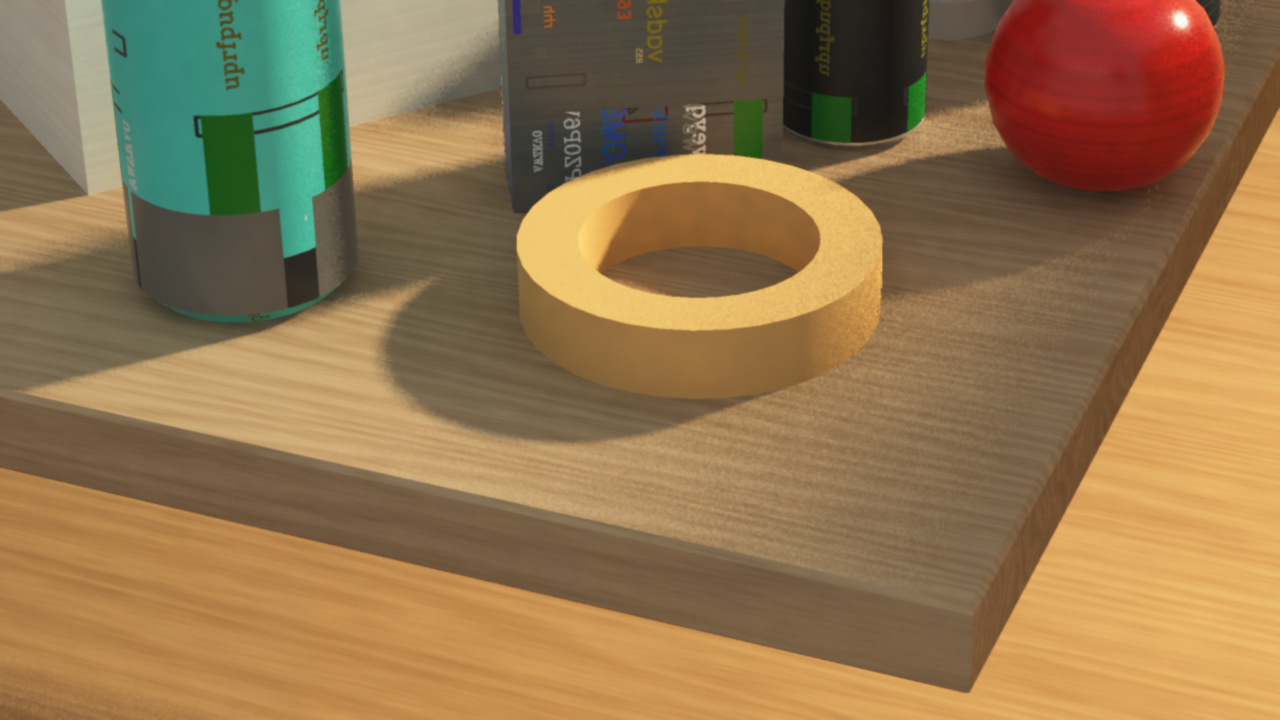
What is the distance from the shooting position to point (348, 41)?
105.8 centimetres

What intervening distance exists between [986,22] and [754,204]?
0.19 metres

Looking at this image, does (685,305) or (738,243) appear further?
(738,243)

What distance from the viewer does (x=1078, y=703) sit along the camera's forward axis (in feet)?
6.15

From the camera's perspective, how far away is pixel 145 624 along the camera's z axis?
6.429 feet

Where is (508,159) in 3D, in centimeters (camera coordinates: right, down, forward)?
(-4.4, -6.7, 102.1)

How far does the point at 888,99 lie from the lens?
1041mm

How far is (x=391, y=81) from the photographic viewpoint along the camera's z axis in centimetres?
107.5

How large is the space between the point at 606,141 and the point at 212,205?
0.14 meters

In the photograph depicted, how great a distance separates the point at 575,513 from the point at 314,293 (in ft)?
0.47

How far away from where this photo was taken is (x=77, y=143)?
40.46 inches

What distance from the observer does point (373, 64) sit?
1068 mm

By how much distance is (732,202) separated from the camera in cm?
98.5

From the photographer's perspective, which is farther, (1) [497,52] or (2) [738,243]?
(1) [497,52]

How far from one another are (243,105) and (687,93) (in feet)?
0.53

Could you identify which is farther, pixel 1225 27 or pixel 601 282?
pixel 1225 27

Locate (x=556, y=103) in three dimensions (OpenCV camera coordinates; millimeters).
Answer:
(-27, -84, 997)

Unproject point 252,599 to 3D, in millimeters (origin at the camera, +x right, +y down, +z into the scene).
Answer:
(-253, 156, 1982)

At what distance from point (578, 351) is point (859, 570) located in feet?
0.43

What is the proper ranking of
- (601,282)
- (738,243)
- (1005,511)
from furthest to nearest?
(738,243), (601,282), (1005,511)

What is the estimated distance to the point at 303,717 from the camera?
187.3cm

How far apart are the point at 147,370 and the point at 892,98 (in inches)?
10.94

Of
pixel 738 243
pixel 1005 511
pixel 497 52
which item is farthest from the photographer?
pixel 497 52
